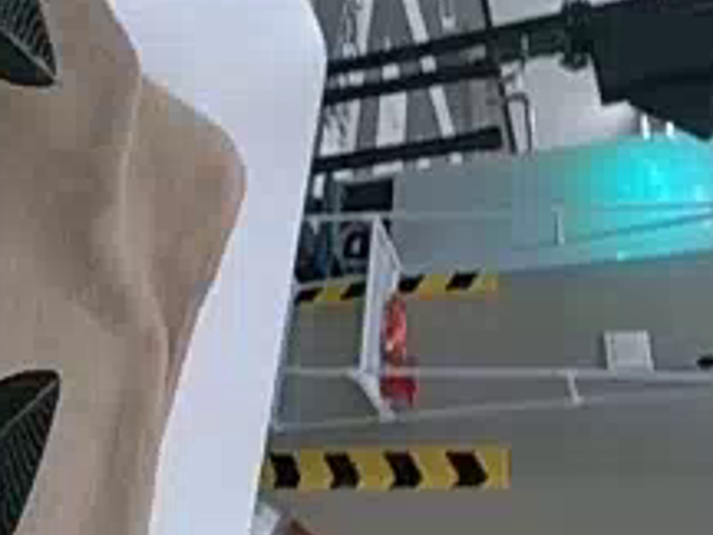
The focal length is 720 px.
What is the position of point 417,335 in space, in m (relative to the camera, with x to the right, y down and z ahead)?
(0.197, 0.219, 2.387)

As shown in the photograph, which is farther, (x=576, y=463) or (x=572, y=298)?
(x=572, y=298)

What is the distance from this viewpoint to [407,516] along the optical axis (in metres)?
2.401

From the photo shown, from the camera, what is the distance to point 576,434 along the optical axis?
2.041 metres

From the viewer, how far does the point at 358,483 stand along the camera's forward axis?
2196mm

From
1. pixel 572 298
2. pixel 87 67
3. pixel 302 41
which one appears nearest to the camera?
pixel 87 67

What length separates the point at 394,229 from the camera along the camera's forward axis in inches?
101.25

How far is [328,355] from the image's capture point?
2453 mm

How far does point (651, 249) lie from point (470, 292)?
591 mm

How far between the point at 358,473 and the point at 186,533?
180.4 centimetres

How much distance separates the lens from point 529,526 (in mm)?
2387

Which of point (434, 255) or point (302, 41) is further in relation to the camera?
point (434, 255)

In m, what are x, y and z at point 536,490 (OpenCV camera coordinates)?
(0.510, 0.633, 2.105)

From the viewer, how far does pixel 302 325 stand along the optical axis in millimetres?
2549

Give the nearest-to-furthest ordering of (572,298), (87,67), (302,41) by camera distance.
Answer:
(87,67)
(302,41)
(572,298)

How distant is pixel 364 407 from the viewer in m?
2.283

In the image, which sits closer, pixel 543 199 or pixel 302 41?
pixel 302 41

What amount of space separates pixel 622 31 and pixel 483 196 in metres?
0.887

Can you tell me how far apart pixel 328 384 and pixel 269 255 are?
1.802 metres

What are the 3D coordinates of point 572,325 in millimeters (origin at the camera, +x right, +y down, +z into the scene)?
(660, 174, 2244)

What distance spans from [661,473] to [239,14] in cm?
177.0

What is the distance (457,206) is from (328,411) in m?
0.895

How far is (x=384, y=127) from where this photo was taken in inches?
170.06
